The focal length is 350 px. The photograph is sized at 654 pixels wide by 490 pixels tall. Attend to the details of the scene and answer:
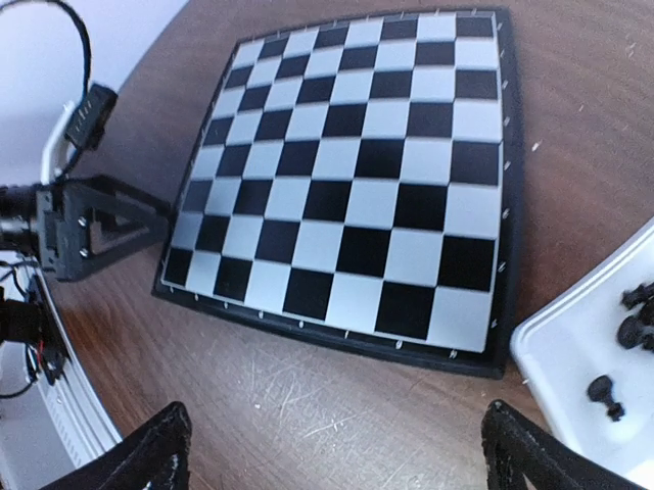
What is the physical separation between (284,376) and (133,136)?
366 millimetres

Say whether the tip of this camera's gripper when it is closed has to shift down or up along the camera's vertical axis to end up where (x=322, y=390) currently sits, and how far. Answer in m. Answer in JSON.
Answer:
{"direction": "down", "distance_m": 0.043}

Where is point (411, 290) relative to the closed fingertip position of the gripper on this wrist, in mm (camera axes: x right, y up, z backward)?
(44, 27, -103)

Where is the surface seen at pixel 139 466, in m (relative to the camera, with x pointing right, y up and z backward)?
(-0.046, -0.053, -0.062)

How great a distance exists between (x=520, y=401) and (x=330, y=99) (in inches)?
9.77

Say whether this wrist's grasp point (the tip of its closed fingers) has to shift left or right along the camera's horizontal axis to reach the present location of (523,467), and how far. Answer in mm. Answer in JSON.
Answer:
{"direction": "right", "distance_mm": 47}

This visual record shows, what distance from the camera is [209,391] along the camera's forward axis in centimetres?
24.7

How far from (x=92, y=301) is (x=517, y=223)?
1.408 feet

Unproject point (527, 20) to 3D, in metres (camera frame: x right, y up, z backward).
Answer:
(0.169, 0.192, -0.225)

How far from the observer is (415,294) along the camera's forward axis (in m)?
0.193

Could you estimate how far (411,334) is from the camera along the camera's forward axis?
0.188m

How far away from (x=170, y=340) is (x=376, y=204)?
211 millimetres

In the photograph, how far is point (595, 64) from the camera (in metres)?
0.194

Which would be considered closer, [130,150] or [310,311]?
[310,311]

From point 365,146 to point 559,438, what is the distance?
0.225 m

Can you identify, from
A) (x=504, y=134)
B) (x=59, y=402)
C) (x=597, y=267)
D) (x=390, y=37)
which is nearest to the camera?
(x=597, y=267)

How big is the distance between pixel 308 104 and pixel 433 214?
0.450ft

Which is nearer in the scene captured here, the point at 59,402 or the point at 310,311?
the point at 310,311

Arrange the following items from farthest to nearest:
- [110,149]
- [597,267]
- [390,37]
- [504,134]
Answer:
[110,149], [390,37], [504,134], [597,267]

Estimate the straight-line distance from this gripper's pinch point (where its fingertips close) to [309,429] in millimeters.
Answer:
139

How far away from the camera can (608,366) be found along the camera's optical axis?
5.82 inches

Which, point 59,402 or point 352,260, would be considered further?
point 59,402

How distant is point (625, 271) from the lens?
156 millimetres

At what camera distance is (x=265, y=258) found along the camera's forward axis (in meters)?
0.238

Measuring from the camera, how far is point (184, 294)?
10.25 inches

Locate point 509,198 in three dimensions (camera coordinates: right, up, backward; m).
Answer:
(0.105, 0.026, -0.186)

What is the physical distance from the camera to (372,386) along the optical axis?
0.204 metres
